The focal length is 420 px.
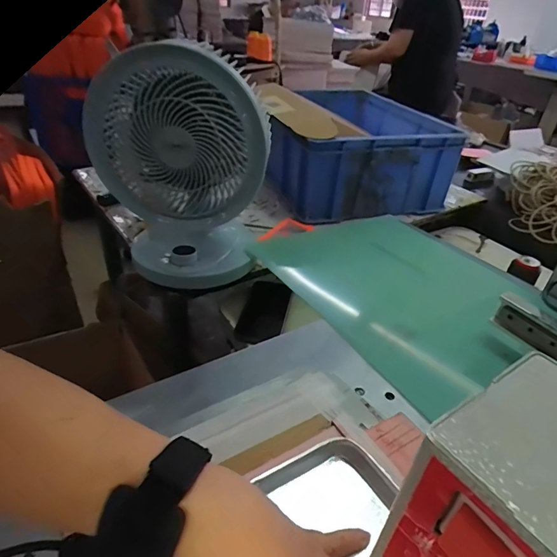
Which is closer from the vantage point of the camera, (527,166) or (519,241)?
(527,166)

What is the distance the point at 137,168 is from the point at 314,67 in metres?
1.21

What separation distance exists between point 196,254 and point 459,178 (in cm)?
85.2

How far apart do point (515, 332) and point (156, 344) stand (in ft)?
2.15

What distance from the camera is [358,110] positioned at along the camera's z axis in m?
1.08

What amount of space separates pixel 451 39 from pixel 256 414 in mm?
1943

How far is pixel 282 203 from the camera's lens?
885 mm

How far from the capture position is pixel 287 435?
1.196ft

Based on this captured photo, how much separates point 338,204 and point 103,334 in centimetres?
52.3

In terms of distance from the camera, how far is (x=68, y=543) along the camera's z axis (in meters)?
0.22

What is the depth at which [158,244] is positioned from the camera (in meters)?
0.59

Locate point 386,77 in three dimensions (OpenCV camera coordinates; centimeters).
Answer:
(51.3, -95.3, 196.8)

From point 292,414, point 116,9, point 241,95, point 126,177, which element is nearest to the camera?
point 292,414

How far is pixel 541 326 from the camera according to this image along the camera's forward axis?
1.416 feet

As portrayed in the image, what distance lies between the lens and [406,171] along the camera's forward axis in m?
0.80

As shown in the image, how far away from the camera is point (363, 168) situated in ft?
2.52

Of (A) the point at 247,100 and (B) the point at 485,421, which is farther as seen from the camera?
(A) the point at 247,100

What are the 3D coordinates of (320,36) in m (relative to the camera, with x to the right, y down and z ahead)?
(0.148, -0.860, 1.477)

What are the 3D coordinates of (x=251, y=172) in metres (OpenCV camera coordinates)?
(-0.034, -0.133, 0.521)

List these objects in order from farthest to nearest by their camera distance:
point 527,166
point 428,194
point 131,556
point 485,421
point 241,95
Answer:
1. point 527,166
2. point 428,194
3. point 241,95
4. point 131,556
5. point 485,421

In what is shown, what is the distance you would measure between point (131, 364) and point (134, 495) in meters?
0.73

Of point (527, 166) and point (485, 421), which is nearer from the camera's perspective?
point (485, 421)

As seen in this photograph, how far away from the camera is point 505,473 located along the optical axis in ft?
0.29
